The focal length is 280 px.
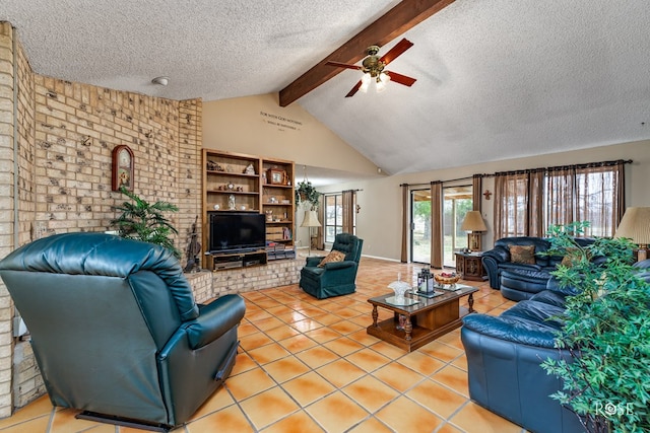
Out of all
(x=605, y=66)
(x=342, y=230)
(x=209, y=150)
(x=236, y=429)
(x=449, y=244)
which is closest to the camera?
(x=236, y=429)

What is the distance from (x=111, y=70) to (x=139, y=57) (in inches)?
13.6

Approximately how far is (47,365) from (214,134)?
399 cm

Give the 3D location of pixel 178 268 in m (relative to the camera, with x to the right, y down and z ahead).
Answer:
(-0.81, 0.29, 1.57)

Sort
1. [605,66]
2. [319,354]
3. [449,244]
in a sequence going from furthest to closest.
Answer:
1. [449,244]
2. [605,66]
3. [319,354]

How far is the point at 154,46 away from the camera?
2.59m

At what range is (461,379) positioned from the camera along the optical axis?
2.26m

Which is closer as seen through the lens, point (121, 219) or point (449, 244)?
point (121, 219)

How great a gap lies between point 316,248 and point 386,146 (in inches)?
207

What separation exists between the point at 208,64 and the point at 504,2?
3229mm

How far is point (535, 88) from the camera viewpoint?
397cm

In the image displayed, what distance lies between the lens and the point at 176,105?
14.3 feet

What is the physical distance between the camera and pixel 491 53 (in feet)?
11.8

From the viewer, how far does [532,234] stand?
552 cm

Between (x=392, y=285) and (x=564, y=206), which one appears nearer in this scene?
(x=392, y=285)

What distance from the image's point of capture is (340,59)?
383 cm

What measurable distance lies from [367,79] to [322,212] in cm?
778

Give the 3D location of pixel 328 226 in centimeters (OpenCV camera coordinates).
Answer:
(13, 38, 1061)

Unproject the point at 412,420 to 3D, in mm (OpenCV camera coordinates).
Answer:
(559, 1299, 1813)

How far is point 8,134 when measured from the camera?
1.88 metres

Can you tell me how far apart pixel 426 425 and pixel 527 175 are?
5501 mm

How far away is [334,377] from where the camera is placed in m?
2.28

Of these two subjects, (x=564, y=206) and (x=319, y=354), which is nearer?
(x=319, y=354)
